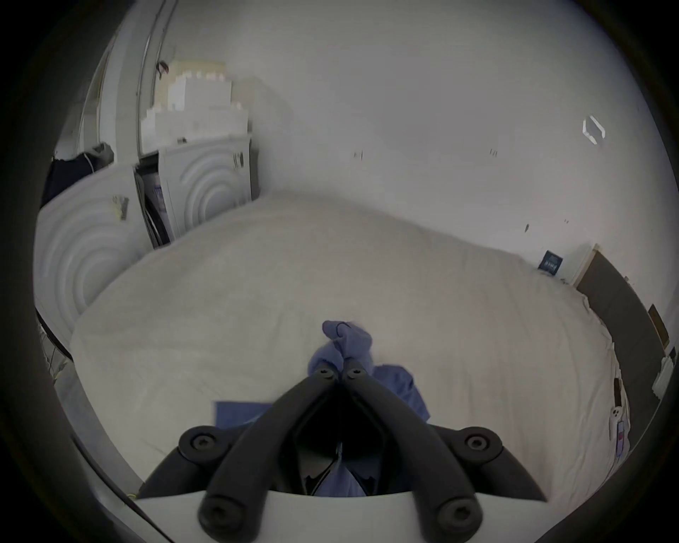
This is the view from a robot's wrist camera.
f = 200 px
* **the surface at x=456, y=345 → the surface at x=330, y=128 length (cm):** 105.1
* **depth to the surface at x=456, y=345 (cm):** 36.9
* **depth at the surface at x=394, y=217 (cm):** 100.3
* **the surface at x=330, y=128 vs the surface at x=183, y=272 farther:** surface at x=330, y=128
